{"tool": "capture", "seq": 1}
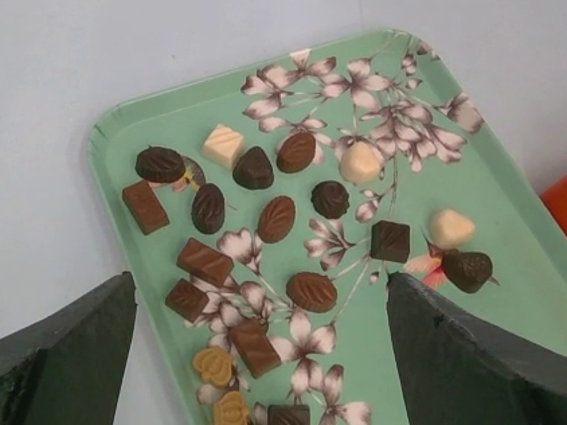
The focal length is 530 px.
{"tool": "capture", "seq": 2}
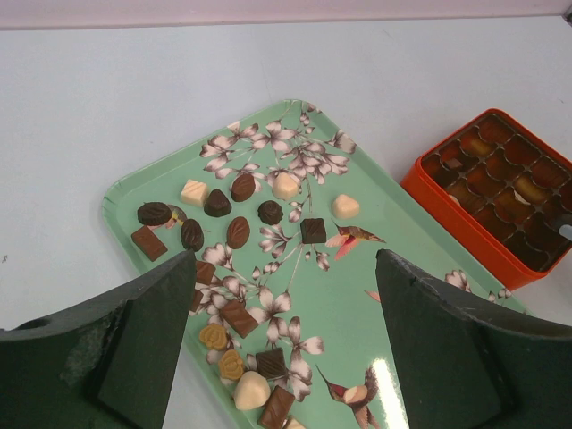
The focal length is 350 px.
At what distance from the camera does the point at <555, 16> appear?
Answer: Approximately 73.5cm.
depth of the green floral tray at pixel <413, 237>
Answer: Approximately 41.8cm.
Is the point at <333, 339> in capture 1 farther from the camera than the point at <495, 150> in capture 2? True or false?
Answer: False.
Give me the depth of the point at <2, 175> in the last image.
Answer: Approximately 39.5cm.
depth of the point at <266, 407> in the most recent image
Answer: Approximately 30.4cm.
